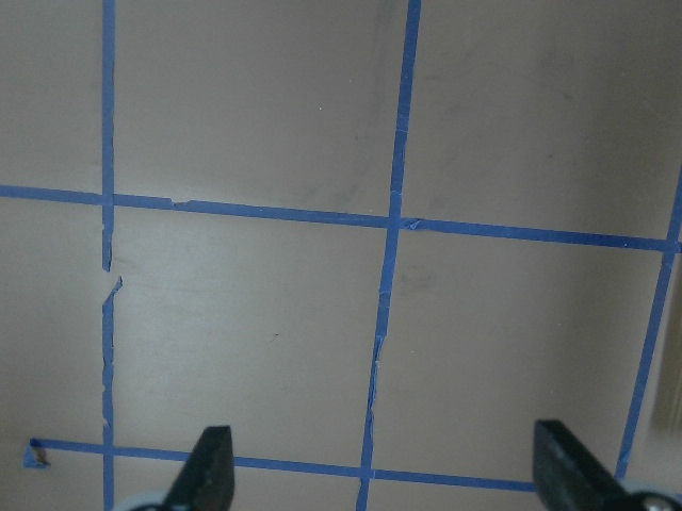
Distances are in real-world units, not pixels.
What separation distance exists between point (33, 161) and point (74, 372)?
18.8 centimetres

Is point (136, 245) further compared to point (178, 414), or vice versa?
point (178, 414)

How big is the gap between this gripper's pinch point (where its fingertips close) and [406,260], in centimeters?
27.2

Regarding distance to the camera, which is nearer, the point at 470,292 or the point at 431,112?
the point at 431,112

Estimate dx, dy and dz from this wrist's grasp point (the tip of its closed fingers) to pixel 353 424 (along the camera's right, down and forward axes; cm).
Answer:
(-0.2, 9.6, 29.5)

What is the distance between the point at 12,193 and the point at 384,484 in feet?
1.381

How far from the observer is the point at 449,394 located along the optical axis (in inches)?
17.62

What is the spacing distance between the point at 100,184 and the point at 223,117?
119 millimetres

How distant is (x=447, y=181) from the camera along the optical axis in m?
0.409

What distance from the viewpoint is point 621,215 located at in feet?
1.351

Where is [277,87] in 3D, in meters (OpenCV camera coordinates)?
(-0.052, -0.136, 0.396)

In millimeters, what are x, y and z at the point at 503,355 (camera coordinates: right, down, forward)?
(143, 87, 439)

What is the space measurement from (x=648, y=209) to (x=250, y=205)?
1.087 ft

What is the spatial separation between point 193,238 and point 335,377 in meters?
0.175

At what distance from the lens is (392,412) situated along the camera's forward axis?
452 mm

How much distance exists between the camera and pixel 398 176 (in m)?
0.409

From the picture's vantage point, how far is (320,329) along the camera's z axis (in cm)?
43.7

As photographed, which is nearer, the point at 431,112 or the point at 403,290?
the point at 431,112

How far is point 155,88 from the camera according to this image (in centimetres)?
39.8

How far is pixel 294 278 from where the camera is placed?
428 mm

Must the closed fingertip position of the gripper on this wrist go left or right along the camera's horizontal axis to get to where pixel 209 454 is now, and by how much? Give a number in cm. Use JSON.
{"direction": "left", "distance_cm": 4.7}

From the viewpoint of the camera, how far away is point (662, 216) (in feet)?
1.349

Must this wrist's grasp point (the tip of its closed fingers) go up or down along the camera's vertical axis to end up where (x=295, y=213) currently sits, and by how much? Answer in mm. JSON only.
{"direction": "up", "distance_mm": 95}

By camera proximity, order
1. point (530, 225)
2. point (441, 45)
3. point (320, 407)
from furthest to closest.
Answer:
point (320, 407)
point (530, 225)
point (441, 45)

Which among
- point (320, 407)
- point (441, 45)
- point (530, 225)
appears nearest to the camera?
point (441, 45)

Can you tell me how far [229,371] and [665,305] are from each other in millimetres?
386

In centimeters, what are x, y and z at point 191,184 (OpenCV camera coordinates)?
(-12.6, -6.1, 41.3)
